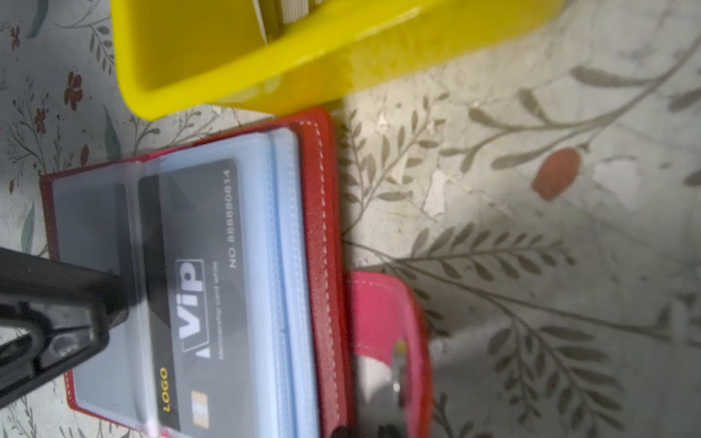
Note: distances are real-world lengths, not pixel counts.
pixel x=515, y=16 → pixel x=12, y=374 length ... 14 centimetres.
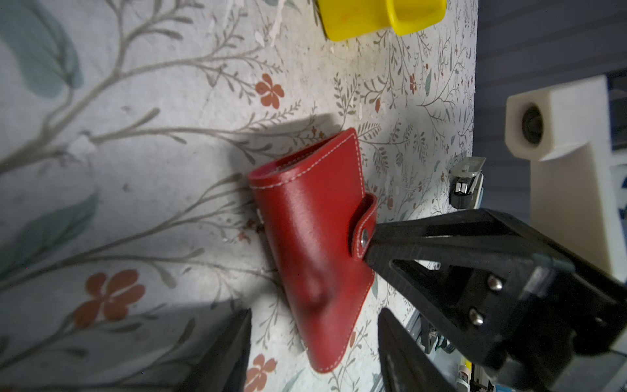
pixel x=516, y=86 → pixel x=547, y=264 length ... 55 centimetres.
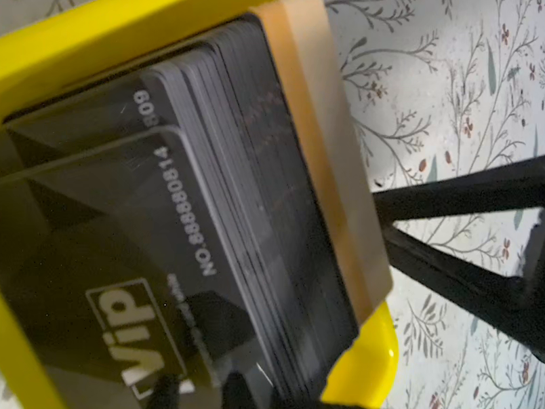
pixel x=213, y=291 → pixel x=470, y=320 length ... 27 centimetres.
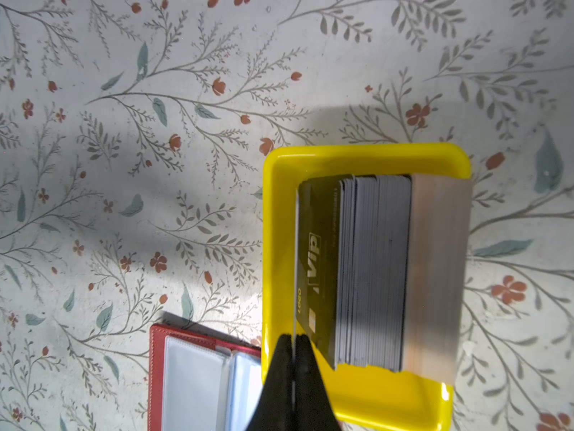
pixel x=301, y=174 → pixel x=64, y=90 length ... 24 centimetres.
